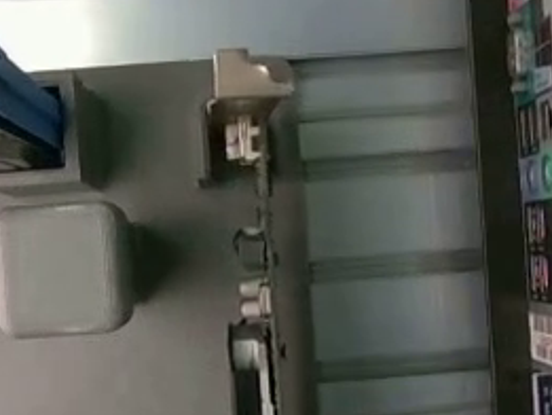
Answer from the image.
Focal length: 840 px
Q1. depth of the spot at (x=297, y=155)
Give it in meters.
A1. ~0.326 m

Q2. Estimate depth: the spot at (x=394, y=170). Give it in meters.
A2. ~0.328 m

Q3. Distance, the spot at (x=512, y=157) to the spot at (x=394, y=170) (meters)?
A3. ~0.044 m

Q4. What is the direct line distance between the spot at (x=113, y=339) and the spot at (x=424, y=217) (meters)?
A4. ~0.129 m

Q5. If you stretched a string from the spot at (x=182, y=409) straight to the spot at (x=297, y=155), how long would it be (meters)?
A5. ~0.108 m

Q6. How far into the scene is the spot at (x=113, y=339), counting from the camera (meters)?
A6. ~0.316 m

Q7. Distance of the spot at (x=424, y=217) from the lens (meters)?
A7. ~0.327 m

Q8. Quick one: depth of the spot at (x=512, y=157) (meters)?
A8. ~0.313 m

